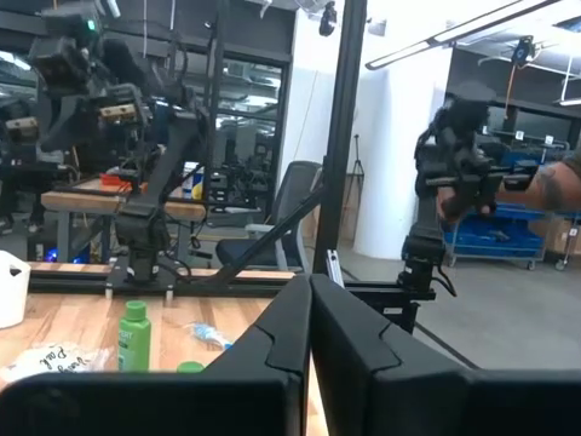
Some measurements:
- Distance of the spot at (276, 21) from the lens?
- 413 cm
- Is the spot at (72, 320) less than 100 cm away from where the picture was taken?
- yes
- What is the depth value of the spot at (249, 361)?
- 6 cm
